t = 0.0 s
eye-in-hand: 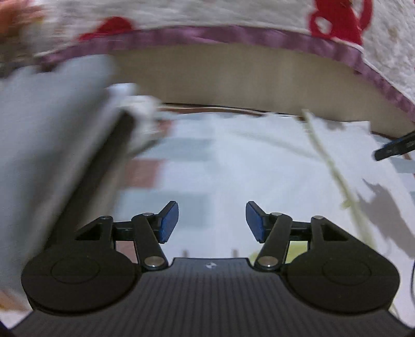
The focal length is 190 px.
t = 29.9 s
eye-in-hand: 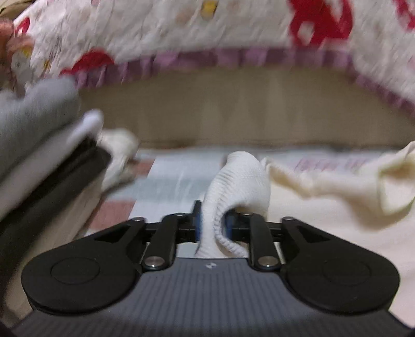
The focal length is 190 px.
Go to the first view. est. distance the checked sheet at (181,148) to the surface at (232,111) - 7 inches
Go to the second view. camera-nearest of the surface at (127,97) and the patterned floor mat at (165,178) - The patterned floor mat at (165,178)
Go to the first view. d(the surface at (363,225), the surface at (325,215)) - 4 inches
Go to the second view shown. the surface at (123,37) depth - 13 inches
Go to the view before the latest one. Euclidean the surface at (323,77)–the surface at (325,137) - 6 inches
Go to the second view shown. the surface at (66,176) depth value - 8 inches
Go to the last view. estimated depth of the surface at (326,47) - 11 inches
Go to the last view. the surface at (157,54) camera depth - 13 inches
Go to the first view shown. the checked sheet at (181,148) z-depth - 15 inches
